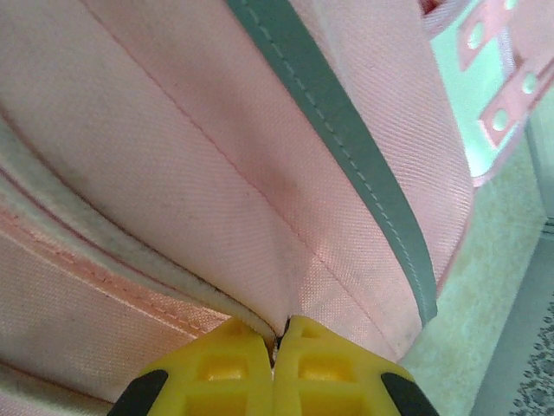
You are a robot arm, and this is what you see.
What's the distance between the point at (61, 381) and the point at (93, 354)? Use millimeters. Best guess: 10 mm.
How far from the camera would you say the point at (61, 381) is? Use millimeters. Somewhere near 80 mm.
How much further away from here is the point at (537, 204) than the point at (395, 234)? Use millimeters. Something like 537 mm.
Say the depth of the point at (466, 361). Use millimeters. Somewhere near 567 mm.
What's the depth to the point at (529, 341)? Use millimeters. 696 mm or so.
